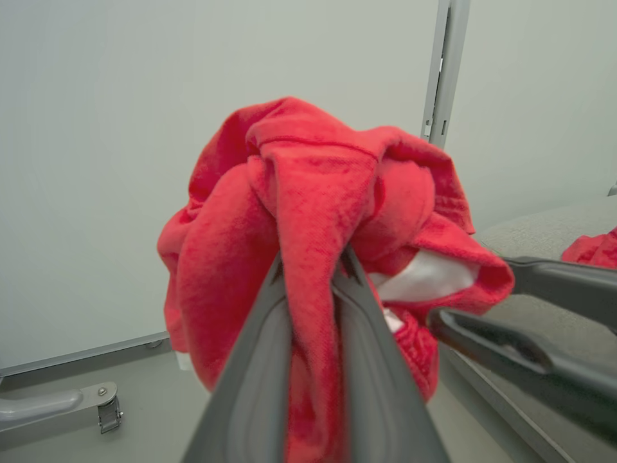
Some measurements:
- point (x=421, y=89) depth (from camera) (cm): 69.1
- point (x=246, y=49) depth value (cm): 51.9
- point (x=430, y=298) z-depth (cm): 11.2
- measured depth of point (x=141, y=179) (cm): 54.0
